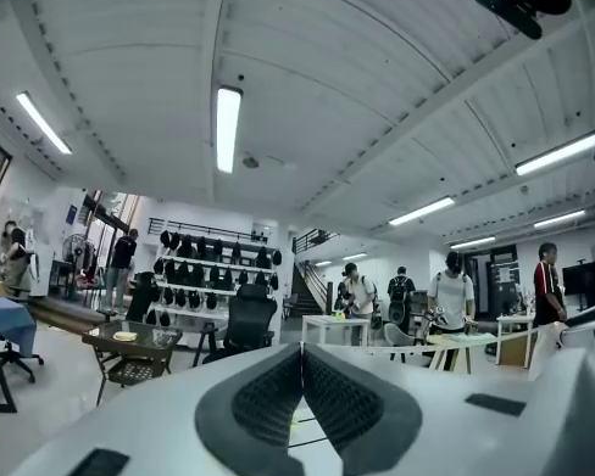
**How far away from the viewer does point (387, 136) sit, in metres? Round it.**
Looks like 1.90 m.

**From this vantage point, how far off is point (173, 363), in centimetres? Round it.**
The camera is 180 cm from point (173, 363).

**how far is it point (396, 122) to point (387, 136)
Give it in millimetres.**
Roughly 204 mm.

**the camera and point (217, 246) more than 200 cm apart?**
Yes

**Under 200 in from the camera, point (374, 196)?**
Yes

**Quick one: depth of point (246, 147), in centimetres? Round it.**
The camera is 237 cm from point (246, 147).

